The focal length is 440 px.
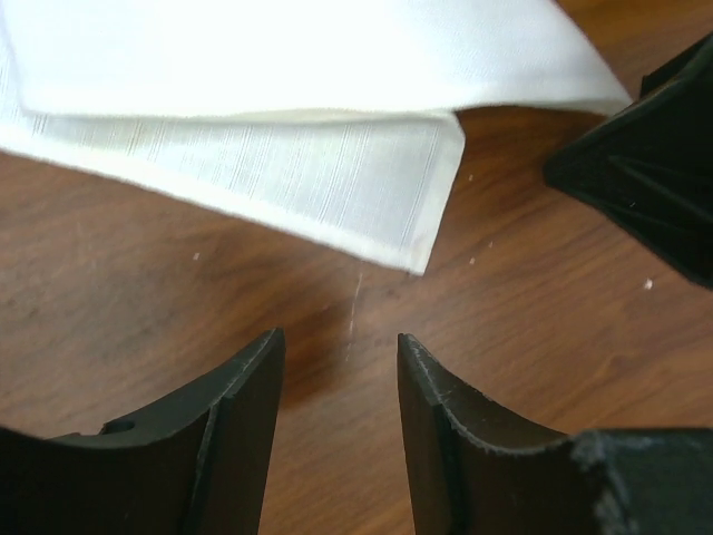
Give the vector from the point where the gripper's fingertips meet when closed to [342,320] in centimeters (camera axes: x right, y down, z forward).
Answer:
(-0.1, -0.4, 3.6)

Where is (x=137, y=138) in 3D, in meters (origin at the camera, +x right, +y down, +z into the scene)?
(-0.082, -0.048, 0.157)

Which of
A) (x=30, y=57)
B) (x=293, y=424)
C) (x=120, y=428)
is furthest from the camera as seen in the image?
(x=293, y=424)

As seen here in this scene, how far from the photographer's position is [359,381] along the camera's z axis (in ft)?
0.62

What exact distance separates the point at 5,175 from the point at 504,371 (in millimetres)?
215

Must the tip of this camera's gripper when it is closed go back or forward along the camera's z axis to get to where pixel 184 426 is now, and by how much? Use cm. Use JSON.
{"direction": "back", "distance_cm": 7.7}

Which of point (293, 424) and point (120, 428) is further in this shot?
point (293, 424)

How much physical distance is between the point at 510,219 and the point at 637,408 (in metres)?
0.13

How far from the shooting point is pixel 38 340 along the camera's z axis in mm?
155

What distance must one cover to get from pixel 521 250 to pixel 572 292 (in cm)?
3.6

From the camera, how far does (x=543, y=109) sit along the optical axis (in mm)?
200

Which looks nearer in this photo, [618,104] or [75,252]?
[75,252]

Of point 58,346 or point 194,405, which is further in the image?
point 58,346

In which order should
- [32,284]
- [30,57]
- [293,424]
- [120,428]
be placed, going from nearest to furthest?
[120,428], [30,57], [32,284], [293,424]

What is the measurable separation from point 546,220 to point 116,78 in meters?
0.18

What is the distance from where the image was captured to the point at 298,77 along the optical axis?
0.15m

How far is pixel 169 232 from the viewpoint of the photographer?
0.535 feet

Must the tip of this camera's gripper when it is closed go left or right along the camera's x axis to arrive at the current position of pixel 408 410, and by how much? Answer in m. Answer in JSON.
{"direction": "right", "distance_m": 0.020}

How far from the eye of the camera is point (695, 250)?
0.14 meters

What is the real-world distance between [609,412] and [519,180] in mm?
133

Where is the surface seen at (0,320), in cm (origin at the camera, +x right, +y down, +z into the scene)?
(-12.8, 1.7, 15.1)

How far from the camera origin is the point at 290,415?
0.596 feet

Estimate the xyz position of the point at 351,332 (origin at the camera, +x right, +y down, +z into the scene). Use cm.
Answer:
(-0.5, 2.6, 18.5)

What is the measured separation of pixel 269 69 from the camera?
0.15 meters

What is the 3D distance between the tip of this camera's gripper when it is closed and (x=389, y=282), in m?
0.05

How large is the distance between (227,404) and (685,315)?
0.826 ft

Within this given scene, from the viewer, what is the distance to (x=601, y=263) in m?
0.22
